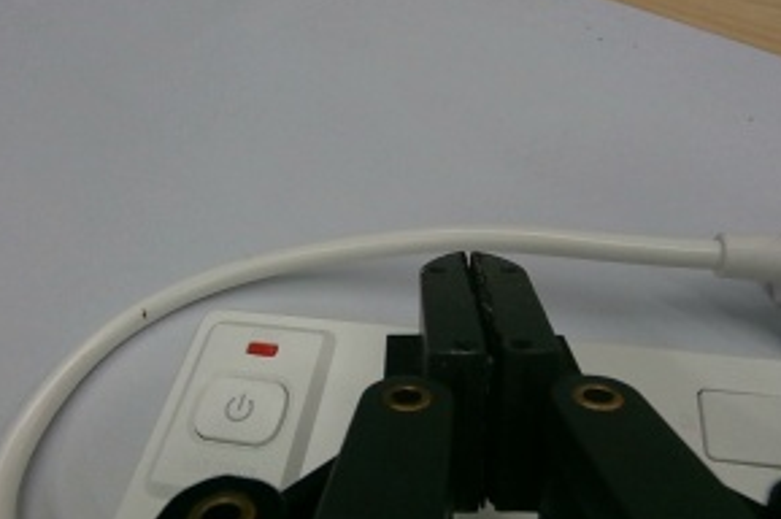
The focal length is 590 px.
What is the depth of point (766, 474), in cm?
10.1
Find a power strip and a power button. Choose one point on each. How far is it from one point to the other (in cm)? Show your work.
Power strip: at (774, 420), depth ≈ 10.6 cm
Power button: at (241, 406), depth ≈ 11.7 cm
Offset in the image plane ≈ 10.0 cm
Depth offset = 11.7 − 10.6 = 1.1 cm
Distance = √(offset in the image plane² + depth offset²) = √(10.0² + 1.1²) = 10.1 cm
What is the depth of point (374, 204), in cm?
18.6
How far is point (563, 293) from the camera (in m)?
0.157
